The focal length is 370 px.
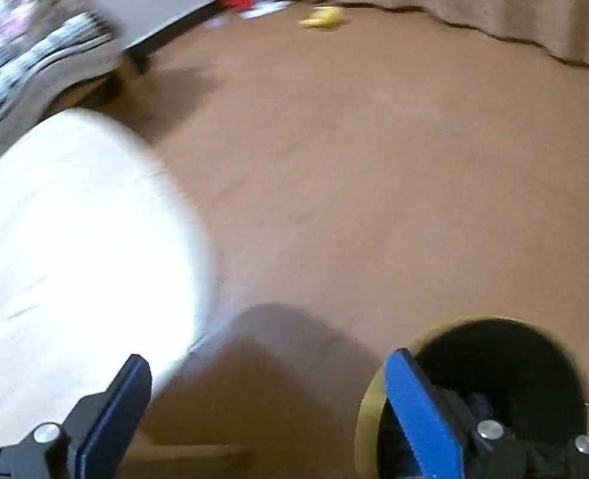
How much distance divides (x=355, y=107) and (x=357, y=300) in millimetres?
599

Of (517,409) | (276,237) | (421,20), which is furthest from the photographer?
(421,20)

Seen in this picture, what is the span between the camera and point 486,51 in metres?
1.08

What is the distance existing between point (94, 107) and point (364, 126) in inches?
49.71

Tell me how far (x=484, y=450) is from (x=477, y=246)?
669 mm

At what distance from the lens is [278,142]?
96.6 centimetres

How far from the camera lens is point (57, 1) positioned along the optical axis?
0.89 meters

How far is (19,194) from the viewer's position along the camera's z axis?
1.082 feet

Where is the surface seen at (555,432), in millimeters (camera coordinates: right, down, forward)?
(298, 206, 288)

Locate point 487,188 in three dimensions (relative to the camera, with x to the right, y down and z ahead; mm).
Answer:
(431, -118, 728)

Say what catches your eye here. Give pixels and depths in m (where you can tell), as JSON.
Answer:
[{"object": "round black trash bin", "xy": [495, 381]}, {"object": "table", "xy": [48, 255], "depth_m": 0.249}]

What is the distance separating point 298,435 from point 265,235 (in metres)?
0.42

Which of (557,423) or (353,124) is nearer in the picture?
(557,423)

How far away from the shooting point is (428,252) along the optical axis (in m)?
0.67

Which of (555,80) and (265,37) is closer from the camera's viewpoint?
(555,80)

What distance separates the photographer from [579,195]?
2.155 ft

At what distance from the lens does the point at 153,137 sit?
45.49 inches

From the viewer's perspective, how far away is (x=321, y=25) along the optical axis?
1.40m
